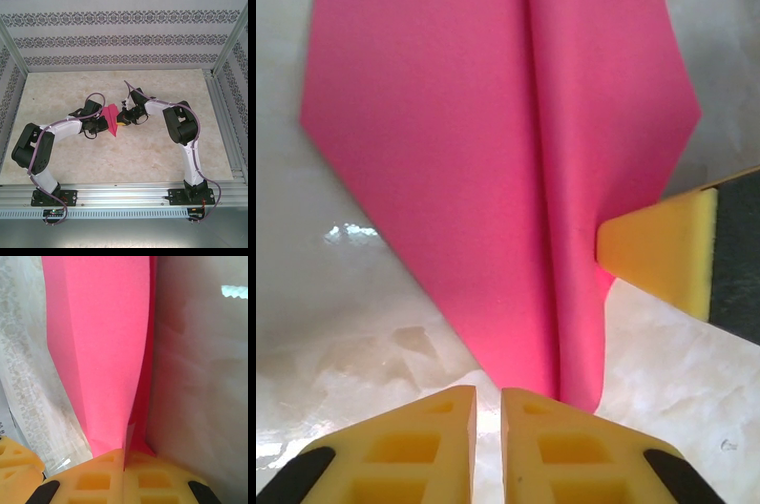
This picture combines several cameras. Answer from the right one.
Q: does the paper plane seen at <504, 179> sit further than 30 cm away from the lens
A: no
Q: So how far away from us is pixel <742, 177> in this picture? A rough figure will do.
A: The camera is separated from pixel <742, 177> by 10 cm.
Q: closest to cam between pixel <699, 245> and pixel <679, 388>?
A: In the comparison between pixel <699, 245> and pixel <679, 388>, the closer to the camera is pixel <699, 245>.
